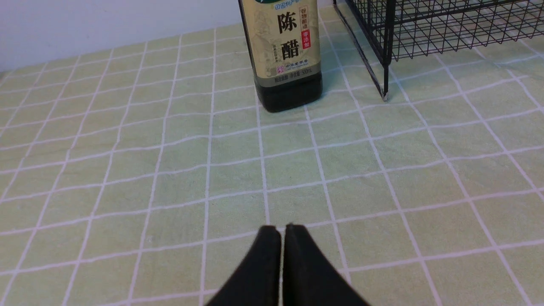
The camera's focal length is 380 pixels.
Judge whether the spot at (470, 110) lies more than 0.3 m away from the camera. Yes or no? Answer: yes
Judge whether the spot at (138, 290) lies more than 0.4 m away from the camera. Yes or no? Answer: no
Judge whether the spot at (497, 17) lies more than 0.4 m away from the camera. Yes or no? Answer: yes
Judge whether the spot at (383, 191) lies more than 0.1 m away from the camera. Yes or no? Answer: yes
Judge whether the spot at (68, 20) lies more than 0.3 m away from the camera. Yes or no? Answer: yes
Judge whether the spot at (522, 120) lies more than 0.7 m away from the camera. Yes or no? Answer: no
